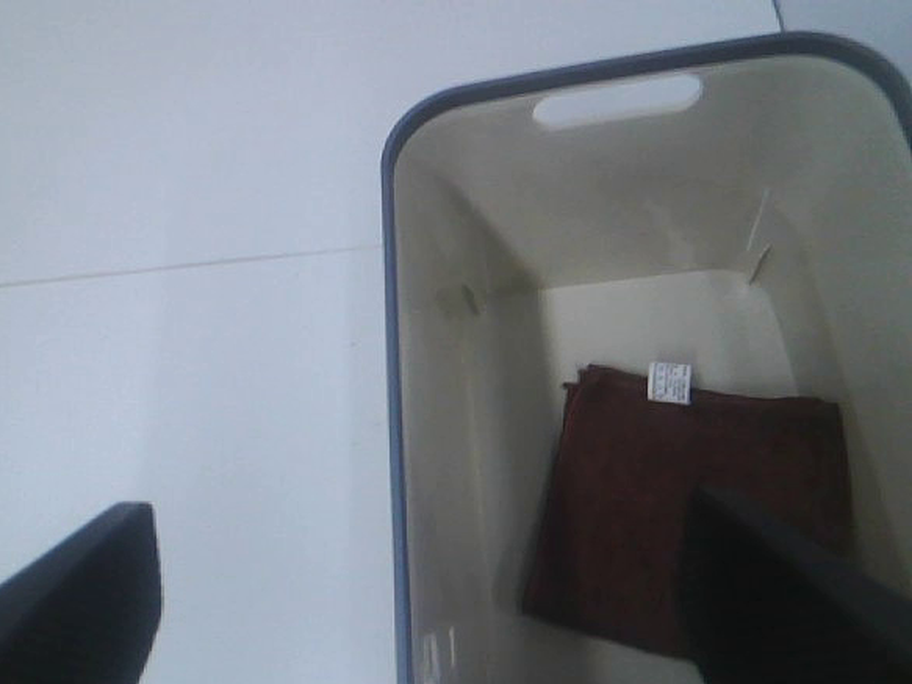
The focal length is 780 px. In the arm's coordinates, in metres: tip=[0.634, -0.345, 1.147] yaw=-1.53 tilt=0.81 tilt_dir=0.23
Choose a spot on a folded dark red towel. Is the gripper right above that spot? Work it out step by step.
Folded dark red towel: pixel (662, 501)
Going straight down, the gripper lands at: (523, 667)
Offset right in the image ≈ 0.093 m
Offset up in the image ≈ 0.094 m
Image right, in the arm's axes = (cos(yaw), sin(yaw)) = (cos(-1.53), sin(-1.53)) = (0.041, -0.999)
Image up, in the arm's axes = (-sin(yaw), cos(yaw)) = (0.999, 0.041)
Move = offset right × image right + offset up × image up = 0.093 × (0.041, -0.999) + 0.094 × (0.999, 0.041) = (0.098, -0.089) m
New position = tip + move = (0.634, -0.345) + (0.098, -0.089) = (0.732, -0.434) m
Distance to move = √(0.098² + (-0.089)²) = 0.132 m
Lined up (within 0.02 m)? 0.132 ≥ 0.02, so no
